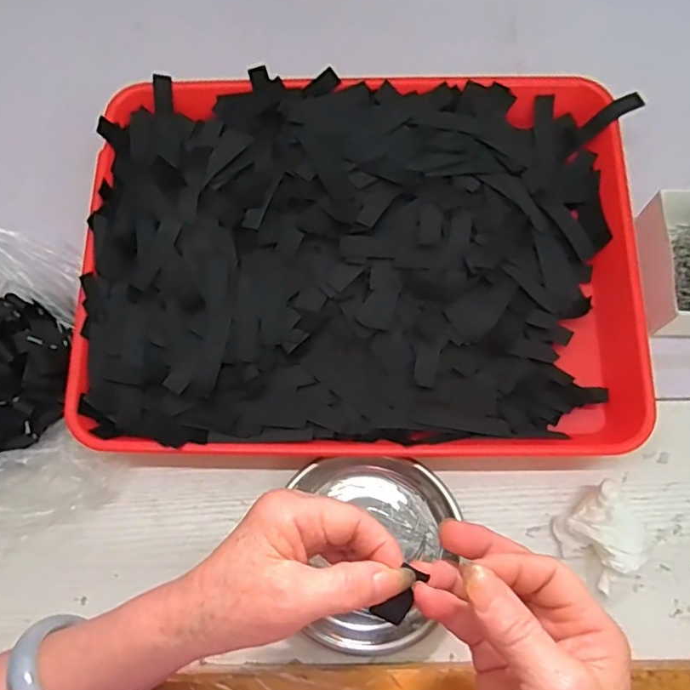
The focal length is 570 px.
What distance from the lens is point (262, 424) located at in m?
0.39

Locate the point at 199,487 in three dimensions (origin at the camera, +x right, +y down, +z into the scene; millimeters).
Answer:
(-105, 103, 399)

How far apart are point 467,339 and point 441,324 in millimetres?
21

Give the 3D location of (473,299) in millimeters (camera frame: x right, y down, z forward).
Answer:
(92, -32, 416)

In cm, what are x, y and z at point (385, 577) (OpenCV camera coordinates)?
(1.9, 10.9, 25.7)

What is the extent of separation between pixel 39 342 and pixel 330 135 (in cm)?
26.6

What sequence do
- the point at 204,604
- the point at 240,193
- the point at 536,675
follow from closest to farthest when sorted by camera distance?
1. the point at 536,675
2. the point at 204,604
3. the point at 240,193

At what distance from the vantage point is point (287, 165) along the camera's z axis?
451 millimetres

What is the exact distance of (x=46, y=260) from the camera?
41.9 cm

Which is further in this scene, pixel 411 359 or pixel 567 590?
pixel 411 359

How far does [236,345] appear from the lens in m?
0.41

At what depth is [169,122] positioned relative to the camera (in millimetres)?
484

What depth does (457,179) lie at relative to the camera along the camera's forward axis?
45.0cm

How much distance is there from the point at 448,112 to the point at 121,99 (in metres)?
0.26

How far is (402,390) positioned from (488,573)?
17.6 centimetres

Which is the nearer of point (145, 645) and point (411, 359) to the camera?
point (145, 645)

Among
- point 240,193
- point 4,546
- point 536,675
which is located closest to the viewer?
point 536,675

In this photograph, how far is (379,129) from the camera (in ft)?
1.52

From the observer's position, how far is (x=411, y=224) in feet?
1.40

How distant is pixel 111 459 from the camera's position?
392 millimetres

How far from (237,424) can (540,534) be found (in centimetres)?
22.4

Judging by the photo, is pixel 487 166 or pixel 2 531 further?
pixel 487 166

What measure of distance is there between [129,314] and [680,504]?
1.364 ft
